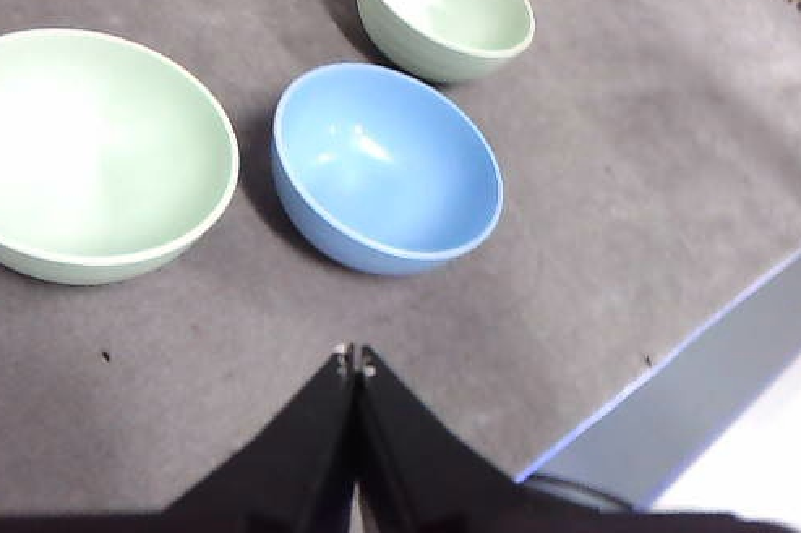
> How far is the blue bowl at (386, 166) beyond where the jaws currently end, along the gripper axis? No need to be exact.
33 cm along the approach axis.
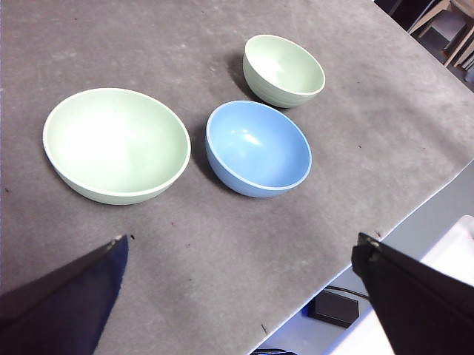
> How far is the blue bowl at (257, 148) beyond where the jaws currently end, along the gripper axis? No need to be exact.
33 cm along the approach axis.
